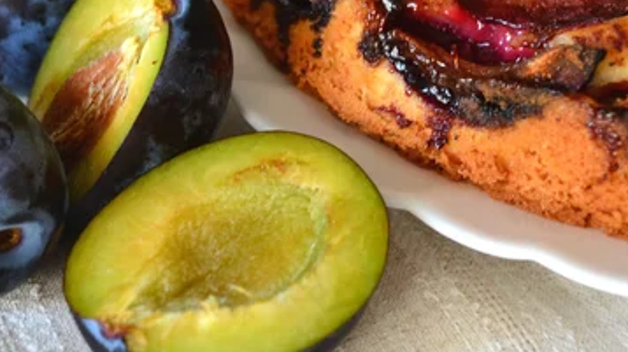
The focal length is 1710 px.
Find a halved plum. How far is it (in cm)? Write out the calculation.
Location: (228, 268)
Edges: (85, 335), (379, 195)
Apparent size = √((379 − 85)² + (335 − 195)²) = 326 px
Physical size ≈ 5.0 cm
Depth = focal length × physical size / apparent size = 1710 × 5.0 / 326 = 26.2 cm
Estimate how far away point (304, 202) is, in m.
0.272
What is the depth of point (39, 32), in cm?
32.0
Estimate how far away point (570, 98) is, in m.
0.280
